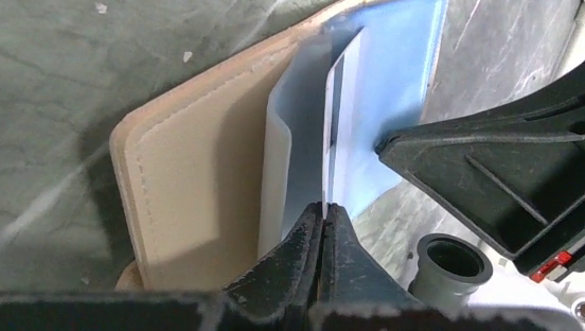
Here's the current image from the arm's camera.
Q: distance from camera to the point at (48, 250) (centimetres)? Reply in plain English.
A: The depth of the point at (48, 250) is 10.3 centimetres.
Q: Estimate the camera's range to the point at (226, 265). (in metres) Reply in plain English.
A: The z-distance from the camera to the point at (226, 265) is 0.153 metres.
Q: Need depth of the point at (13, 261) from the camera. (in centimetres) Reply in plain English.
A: The estimated depth of the point at (13, 261) from the camera is 9.8 centimetres.
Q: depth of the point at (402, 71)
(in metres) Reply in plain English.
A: Relative to the camera, the point at (402, 71) sits at a depth of 0.183 metres.
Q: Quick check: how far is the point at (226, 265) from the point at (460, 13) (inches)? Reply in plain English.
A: Taking depth into account, the point at (226, 265) and the point at (460, 13) are 6.9 inches apart.
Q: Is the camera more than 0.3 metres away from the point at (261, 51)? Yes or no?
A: no
